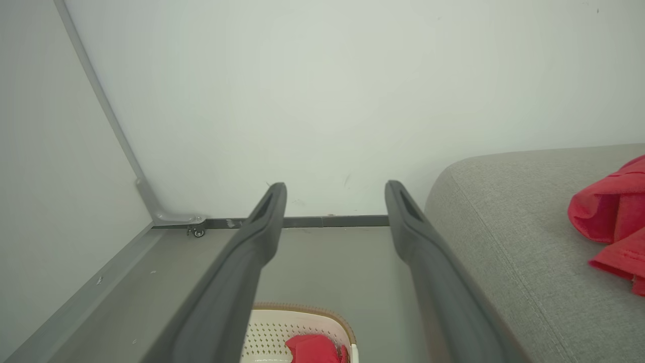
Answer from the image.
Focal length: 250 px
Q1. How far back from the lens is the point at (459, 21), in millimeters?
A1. 549 mm.

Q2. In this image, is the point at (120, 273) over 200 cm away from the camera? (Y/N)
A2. N.

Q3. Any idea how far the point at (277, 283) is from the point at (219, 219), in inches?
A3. 16.1 in.

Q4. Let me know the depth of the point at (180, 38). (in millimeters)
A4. 672 mm.

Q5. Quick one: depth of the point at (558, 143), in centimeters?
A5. 64.9 cm.

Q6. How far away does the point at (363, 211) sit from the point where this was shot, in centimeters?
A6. 87.9 cm.

